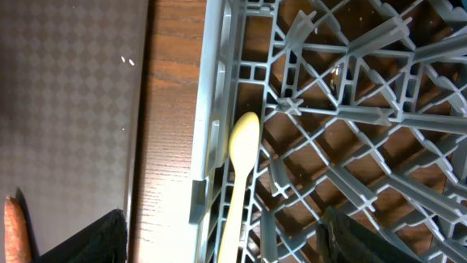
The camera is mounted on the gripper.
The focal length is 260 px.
TCP to the pale yellow spoon at (243,143) along tool axis - 124 mm
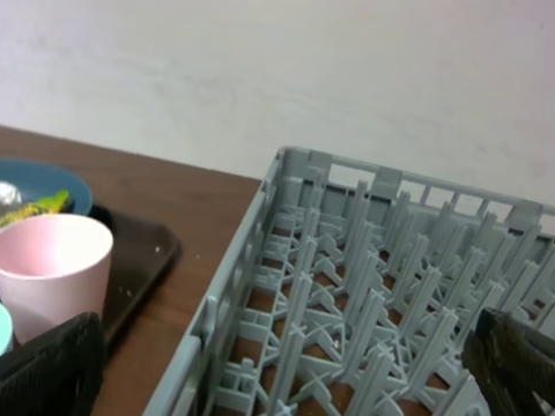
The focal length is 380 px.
TCP to the pink cup at (46,253) along tool axis - 172 mm
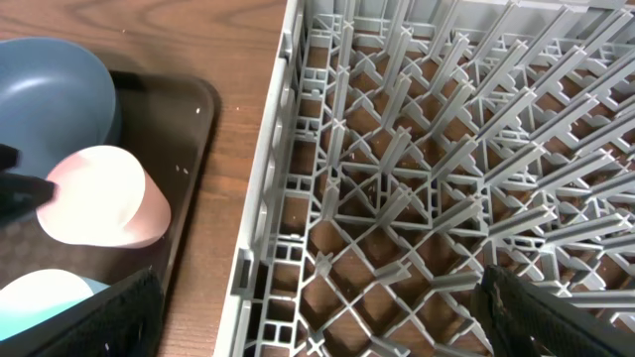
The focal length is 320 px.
TCP to the pink cup at (106,211) along tool axis - 126 mm
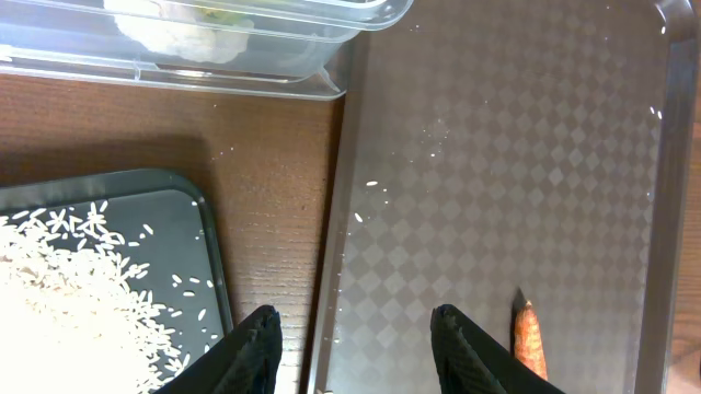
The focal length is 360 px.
TCP to the brown serving tray at (509,186) along tool axis - 168 mm
